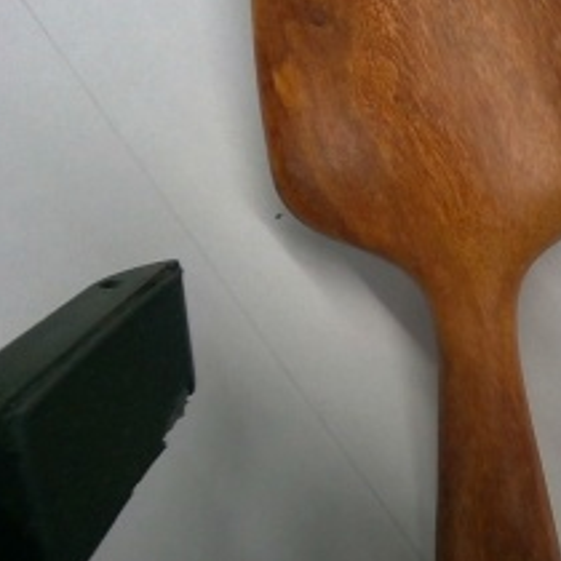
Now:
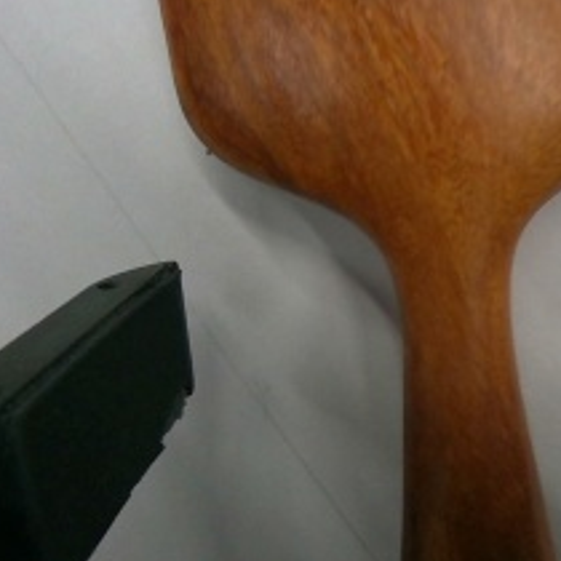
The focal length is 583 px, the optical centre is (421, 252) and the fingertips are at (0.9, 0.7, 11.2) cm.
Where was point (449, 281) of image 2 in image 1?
[473, 310]
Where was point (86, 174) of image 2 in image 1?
[179, 233]
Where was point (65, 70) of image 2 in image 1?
[165, 154]
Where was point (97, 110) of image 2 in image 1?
[190, 185]
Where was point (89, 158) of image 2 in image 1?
[182, 221]
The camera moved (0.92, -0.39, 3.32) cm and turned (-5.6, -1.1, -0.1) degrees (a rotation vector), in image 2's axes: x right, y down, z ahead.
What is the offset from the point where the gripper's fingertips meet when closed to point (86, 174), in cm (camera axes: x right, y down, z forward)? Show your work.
Match in image 1: (179, 233)
Lens distortion: small
With the camera's turn undone = (179, 233) rotated by (5.6, 1.1, 0.1) degrees = (190, 176)
Disparity in x = 190 - 86 = 104 px
Pixels from centre = 190 - 421 = -231 px
Depth = (focal length * move right - pixels from centre * move ahead) / disparity = (583 * 0.92 - (-231) * 3.32) / 104 = (536.36 - (-766.92)) / 104 = 1303.28 / 104 = 12.5 cm
Right of the camera = (x - centre x) * depth / focal length = (86 - 421) * 12.5 / 583 = -7.2 cm
Down from the camera = (y - centre y) * depth / focal length = (174 - 252) * 12.5 / 583 = -1.7 cm
Offset = (right, down, depth) - fingertips = (-7.2, -1.7, 12.5) - (0.9, 0.7, 11.2) = (-8.1, -2.4, 1.3) cm
Would the fingertips close on that exact spot? no
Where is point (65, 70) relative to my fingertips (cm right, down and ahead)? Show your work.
Match in image 1: (165, 154)
Lens distortion: small
With the camera's turn undone = (165, 154) rotated by (5.6, 1.1, 0.1) degrees = (173, 95)
Disparity in x = 173 - 65 = 108 px
Pixels from centre = 173 - 421 = -248 px
Depth = (focal length * move right - pixels from centre * move ahead) / disparity = (583 * 0.92 - (-248) * 3.32) / 108 = (536.36 - (-823.36)) / 108 = 1359.72 / 108 = 12.6 cm
Right of the camera = (x - centre x) * depth / focal length = (65 - 421) * 12.6 / 583 = -7.7 cm
Down from the camera = (y - centre y) * depth / focal length = (70 - 252) * 12.6 / 583 = -3.9 cm
Offset = (right, down, depth) - fingertips = (-7.7, -3.9, 12.6) - (0.9, 0.7, 11.2) = (-8.6, -4.6, 1.4) cm
Would the fingertips close on that exact spot? no
